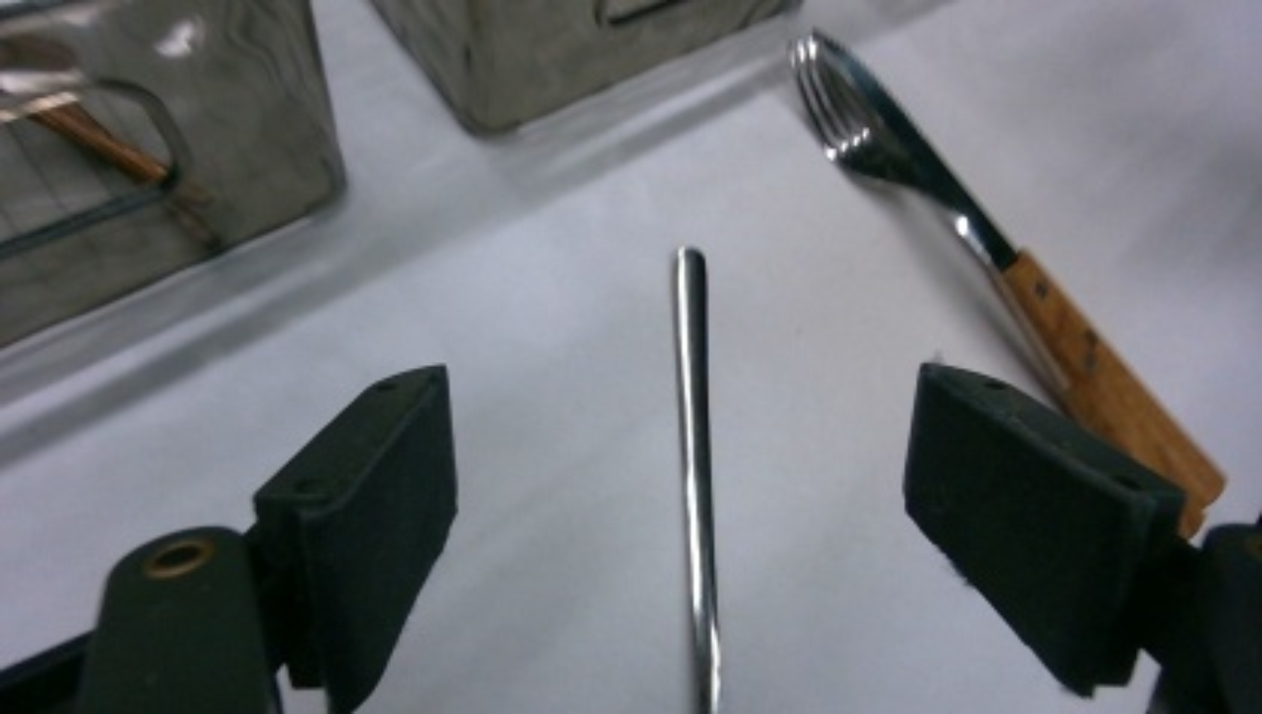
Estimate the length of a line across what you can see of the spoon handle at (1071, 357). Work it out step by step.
True span ~ 9.3 cm
Edges: (1000, 275), (1201, 507)
Span in the image = sqrt((1201 - 1000)**2 + (507 - 275)**2) = 307 px
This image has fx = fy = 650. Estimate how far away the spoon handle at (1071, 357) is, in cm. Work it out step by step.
Distance from the camera = focal length * true span / span in the image = 650 * 9.3 / 307 = 19.7 cm
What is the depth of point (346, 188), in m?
0.18
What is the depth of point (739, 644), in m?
0.16
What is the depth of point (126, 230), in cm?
13.3
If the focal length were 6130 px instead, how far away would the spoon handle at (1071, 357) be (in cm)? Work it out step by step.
Distance from the camera = focal length * true span / span in the image = 6130 * 9.3 / 307 = 185.7 cm
